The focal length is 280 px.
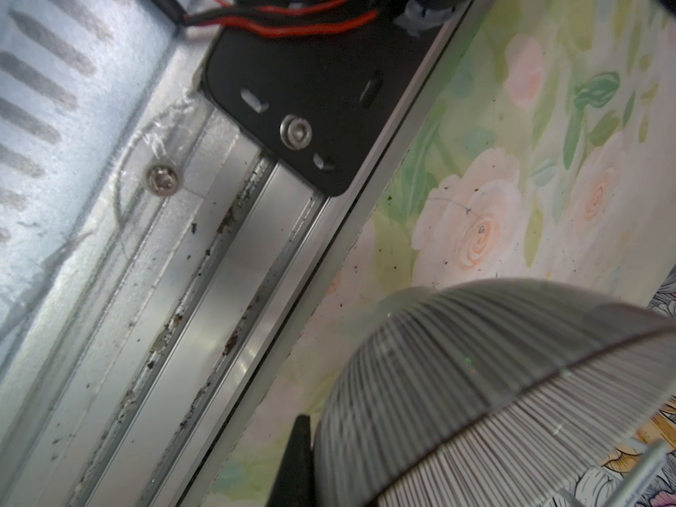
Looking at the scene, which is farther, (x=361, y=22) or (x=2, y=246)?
(x=361, y=22)

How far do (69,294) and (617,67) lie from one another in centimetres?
37.4

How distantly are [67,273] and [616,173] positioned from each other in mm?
432

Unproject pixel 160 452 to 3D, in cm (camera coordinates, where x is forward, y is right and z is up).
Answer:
(13.2, -8.9, -9.3)

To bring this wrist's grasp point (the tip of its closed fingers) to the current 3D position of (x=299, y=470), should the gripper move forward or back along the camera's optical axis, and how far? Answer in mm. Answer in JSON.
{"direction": "back", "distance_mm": 26}

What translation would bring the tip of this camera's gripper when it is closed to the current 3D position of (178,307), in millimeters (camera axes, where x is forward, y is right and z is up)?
(27, -63, 33)

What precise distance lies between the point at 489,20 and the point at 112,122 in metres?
0.18

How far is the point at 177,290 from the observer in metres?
0.12

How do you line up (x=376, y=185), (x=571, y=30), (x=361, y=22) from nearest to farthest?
(x=361, y=22) < (x=376, y=185) < (x=571, y=30)

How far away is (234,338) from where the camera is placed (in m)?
0.14

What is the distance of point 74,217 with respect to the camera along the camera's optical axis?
9.0 cm

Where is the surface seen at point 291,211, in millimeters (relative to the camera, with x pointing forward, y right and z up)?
(132, -22, 18)

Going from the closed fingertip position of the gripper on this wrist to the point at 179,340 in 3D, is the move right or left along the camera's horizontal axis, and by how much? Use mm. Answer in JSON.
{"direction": "left", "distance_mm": 65}

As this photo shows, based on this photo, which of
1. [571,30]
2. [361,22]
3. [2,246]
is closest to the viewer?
[2,246]

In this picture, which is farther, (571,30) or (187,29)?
(571,30)

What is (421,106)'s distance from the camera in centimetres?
15.3

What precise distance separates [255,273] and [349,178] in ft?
0.20

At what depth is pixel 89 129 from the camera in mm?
86

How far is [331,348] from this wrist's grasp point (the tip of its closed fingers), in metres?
0.08

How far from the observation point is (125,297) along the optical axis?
0.10 metres

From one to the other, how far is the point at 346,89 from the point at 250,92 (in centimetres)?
3.9

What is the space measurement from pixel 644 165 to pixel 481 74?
30.3 centimetres

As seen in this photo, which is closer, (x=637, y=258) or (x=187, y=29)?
(x=187, y=29)

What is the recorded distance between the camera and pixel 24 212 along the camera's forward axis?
0.08 meters

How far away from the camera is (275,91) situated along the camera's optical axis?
0.344 ft

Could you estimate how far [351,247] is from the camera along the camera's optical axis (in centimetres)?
15.6

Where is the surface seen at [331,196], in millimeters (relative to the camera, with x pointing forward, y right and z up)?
(130, -4, 24)
